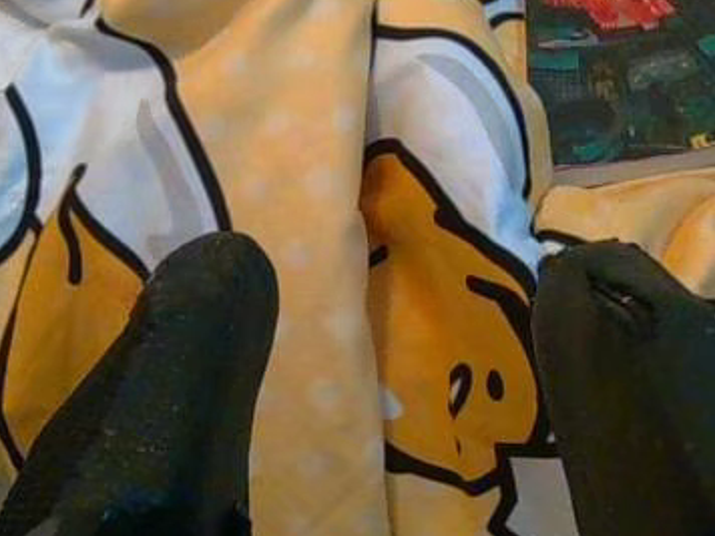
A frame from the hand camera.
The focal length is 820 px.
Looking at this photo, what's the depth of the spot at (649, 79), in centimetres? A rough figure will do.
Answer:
33 centimetres.
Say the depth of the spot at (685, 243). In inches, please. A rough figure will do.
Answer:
11 inches.
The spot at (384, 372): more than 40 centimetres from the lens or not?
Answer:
No.
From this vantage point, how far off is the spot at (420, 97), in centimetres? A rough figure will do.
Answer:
29 centimetres.
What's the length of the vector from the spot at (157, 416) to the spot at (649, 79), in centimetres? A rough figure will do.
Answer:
31 centimetres.
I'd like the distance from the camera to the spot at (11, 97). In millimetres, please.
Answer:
352 millimetres.
